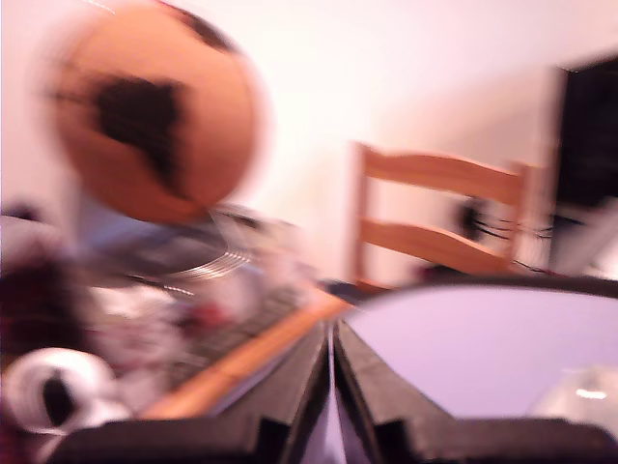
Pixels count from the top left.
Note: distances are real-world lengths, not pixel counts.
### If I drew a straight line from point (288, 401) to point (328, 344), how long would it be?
3.1 centimeters

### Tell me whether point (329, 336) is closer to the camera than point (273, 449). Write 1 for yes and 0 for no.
0

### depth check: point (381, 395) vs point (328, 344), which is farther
point (328, 344)

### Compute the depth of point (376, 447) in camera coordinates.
7.2 centimeters

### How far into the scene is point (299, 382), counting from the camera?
9.2 centimeters

